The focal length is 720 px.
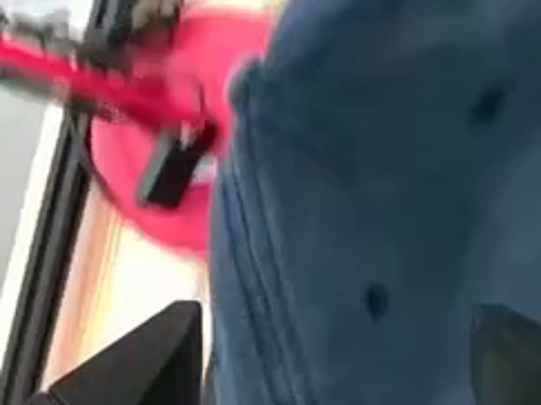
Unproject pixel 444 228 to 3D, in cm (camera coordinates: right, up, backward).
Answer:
(5.2, -0.8, -21.7)

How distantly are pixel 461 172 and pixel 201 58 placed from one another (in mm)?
251

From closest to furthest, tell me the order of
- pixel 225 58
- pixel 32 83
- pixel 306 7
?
pixel 306 7, pixel 32 83, pixel 225 58

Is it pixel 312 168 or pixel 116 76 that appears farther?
pixel 116 76

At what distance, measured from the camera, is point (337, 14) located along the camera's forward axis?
0.656 feet

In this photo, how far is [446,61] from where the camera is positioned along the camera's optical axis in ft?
0.68

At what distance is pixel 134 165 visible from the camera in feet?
1.36

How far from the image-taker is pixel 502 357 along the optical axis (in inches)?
3.63

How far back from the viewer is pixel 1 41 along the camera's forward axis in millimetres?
324

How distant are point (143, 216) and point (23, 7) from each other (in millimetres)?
1211

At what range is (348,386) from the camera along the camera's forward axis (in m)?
0.20

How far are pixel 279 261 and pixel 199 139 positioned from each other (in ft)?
0.73

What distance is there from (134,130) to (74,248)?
0.10m

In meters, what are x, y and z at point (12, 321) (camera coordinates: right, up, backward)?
(-0.169, -0.078, -0.469)

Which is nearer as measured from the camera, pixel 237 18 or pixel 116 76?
pixel 116 76

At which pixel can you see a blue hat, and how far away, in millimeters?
(448, 199), 217 millimeters

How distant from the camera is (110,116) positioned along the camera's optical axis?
0.39 metres

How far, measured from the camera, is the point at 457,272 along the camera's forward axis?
0.22 m
